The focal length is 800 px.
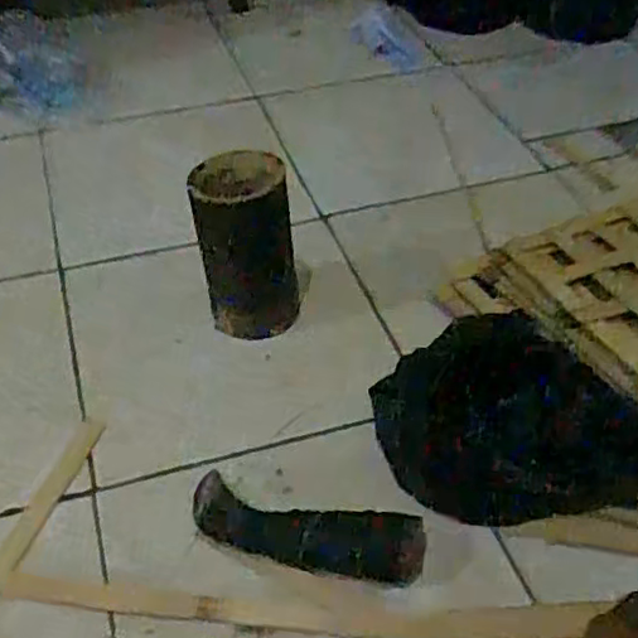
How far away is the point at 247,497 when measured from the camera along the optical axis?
651 mm

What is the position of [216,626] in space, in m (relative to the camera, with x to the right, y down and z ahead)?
(-0.074, 0.222, 0.577)

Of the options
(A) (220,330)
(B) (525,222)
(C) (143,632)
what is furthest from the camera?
(B) (525,222)

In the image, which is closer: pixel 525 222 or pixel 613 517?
pixel 613 517

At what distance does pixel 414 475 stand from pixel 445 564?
3.09 inches

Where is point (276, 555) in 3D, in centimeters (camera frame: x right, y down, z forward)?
(-3.3, 18.2, 61.7)

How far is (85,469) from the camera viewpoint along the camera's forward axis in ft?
2.226

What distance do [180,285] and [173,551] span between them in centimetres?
30.5

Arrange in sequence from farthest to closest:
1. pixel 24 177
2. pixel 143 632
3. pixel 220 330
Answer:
pixel 24 177 > pixel 220 330 > pixel 143 632

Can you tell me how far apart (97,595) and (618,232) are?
615 millimetres

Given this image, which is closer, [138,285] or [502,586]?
[502,586]

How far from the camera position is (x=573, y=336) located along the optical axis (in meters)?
0.705

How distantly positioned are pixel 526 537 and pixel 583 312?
0.229 meters

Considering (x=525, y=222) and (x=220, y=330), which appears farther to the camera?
(x=525, y=222)

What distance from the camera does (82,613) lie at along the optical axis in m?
0.586

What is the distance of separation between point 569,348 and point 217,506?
1.083 ft

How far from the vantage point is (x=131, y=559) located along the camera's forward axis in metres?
0.616

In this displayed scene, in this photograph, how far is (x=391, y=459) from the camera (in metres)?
0.675

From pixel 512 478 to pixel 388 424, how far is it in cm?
11.2

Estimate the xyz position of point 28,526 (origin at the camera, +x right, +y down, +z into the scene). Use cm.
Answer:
(-23.1, 16.5, 63.7)

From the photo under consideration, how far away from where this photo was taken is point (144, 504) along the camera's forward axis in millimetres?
645

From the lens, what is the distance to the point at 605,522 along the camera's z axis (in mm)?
632

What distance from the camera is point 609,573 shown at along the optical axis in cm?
60.9
